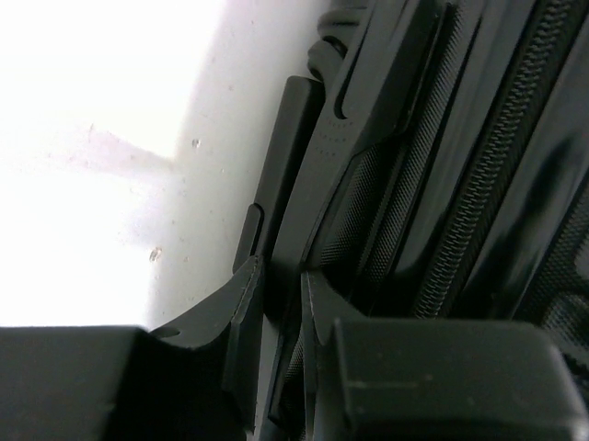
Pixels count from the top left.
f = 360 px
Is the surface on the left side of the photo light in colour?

Yes, the surface on the left is white or pale grey.

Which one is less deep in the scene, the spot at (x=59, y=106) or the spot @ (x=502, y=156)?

The spot @ (x=502, y=156).

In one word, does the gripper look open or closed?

Closed

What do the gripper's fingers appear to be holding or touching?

They appear to be around a black strip or strap-like part on the side of a black item.

